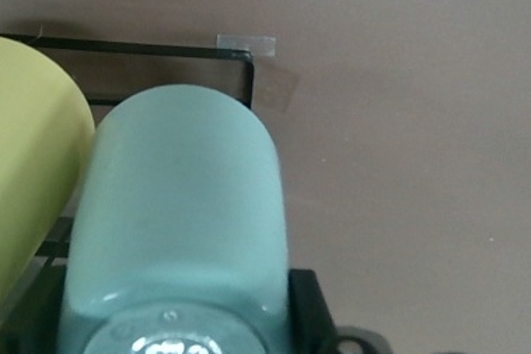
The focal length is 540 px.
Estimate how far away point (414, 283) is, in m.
0.343
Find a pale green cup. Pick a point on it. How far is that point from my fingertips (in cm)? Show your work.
Where the fingertips would meet: at (182, 294), depth: about 16.4 cm
Pale green cup: at (175, 253), depth: about 12.8 cm
Forward = object depth - fingertip depth = 12.8 - 16.4 = -3.6 cm
Right of the fingertips: about 0.1 cm
Down from the fingertips: about -2.3 cm
Total distance = sqrt(forward^2 + right^2 + down^2) = sqrt((-3.6)^2 + 0.1^2 + (-2.3)^2) = 4.3 cm
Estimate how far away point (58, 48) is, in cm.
27.7
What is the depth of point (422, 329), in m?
0.357
